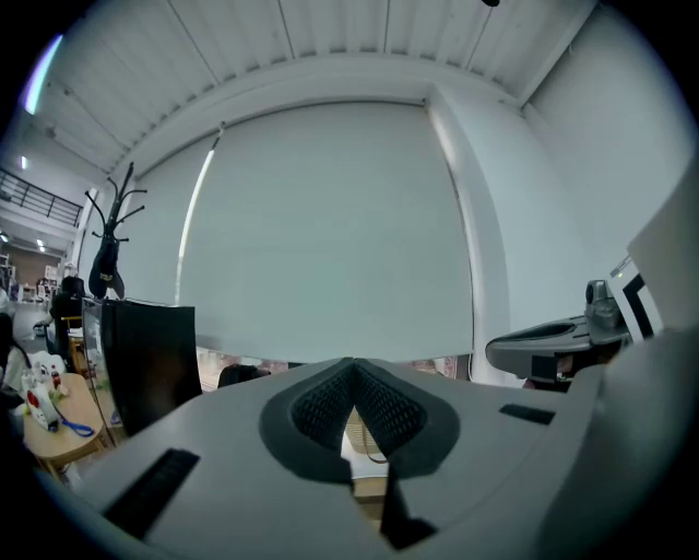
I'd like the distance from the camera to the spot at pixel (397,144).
About 824 millimeters.
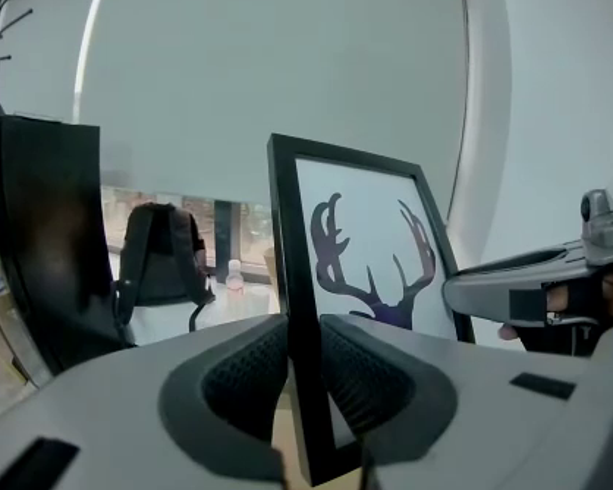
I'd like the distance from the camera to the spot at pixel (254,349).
About 88 millimeters.
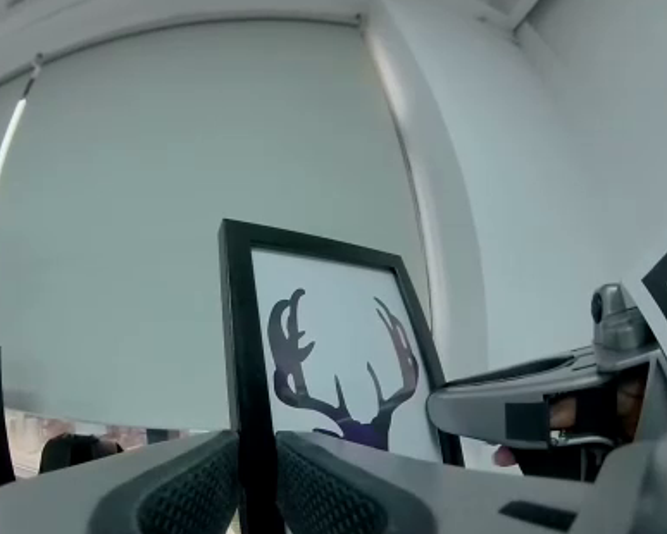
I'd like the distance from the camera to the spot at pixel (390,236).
About 882 millimeters.
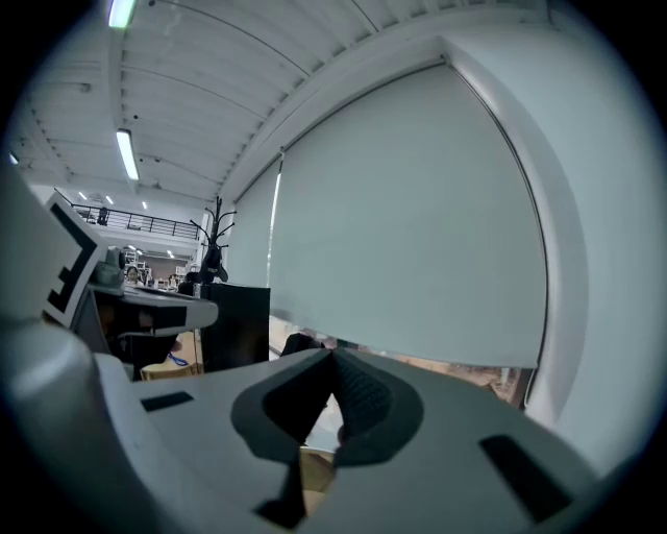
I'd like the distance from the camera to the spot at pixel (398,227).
About 648 millimeters.
